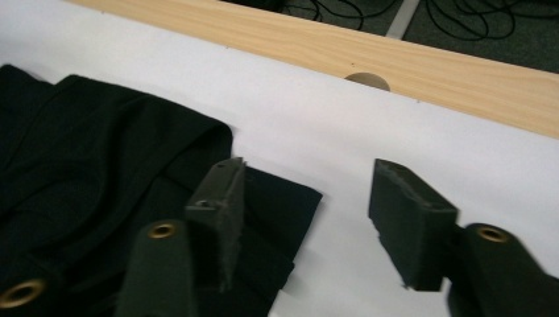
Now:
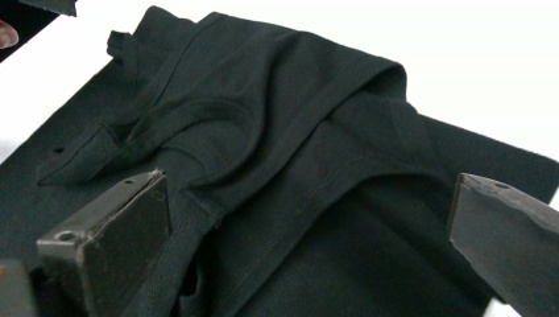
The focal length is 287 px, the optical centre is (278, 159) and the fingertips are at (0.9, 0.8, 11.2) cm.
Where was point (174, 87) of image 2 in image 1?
[26, 151]
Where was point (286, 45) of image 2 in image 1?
[131, 111]
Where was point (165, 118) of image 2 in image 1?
[16, 182]
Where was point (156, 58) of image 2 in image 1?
[7, 122]
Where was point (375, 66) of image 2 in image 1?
[201, 127]
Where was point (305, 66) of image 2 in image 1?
[145, 130]
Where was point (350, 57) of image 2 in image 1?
[183, 120]
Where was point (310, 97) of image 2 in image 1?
[148, 156]
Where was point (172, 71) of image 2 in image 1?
[23, 136]
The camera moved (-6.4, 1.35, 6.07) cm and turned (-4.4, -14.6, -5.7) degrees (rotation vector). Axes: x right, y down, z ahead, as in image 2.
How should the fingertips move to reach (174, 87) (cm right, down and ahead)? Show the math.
In image 1: (26, 151)
Lens distortion: small
With the camera's turn undone = (26, 151) rotated by (4.4, 14.6, 5.7) degrees = (135, 114)
Parallax in x = 135 − 174 = -39 px
Pixels from centre = 135 − 278 = -143 px
Depth = (focal length × move right − pixels from centre × move ahead) / parallax = (287 × (-6.4) − (-143) × 6.07) / (-39) = (-1836.8 − (-868.01)) / (-39) = -968.79 / (-39) = 24.8 cm
Right of the camera = (x − centre x) × depth / focal length = (174 − 278) × 24.8 / 287 = -9.0 cm
Down from the camera = (y − centre y) × depth / focal length = (87 − 159) × 24.8 / 287 = -6.2 cm
Offset = (right, down, depth) − fingertips = (-9.0, -6.2, 24.8) − (0.9, 0.8, 11.2) = (-9.9, -7.0, 13.6) cm
Between the fingers? no
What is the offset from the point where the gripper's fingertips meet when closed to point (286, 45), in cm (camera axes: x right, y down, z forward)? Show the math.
In image 1: (131, 111)
Lens distortion: small
With the camera's turn undone = (131, 111) rotated by (4.4, 14.6, 5.7) degrees = (219, 83)
Parallax in x = 219 − 286 = -67 px
Pixels from centre = 219 − 278 = -59 px
Depth = (focal length × move right − pixels from centre × move ahead) / parallax = (287 × (-6.4) − (-59) × 6.07) / (-67) = (-1836.8 − (-358.13)) / (-67) = -1478.67 / (-67) = 22.1 cm
Right of the camera = (x − centre x) × depth / focal length = (286 − 278) × 22.1 / 287 = 0.6 cm
Down from the camera = (y − centre y) × depth / focal length = (45 − 159) × 22.1 / 287 = -8.8 cm
Offset = (right, down, depth) − fingertips = (0.6, -8.8, 22.1) − (0.9, 0.8, 11.2) = (-0.3, -9.6, 10.9) cm
Between the fingers? no
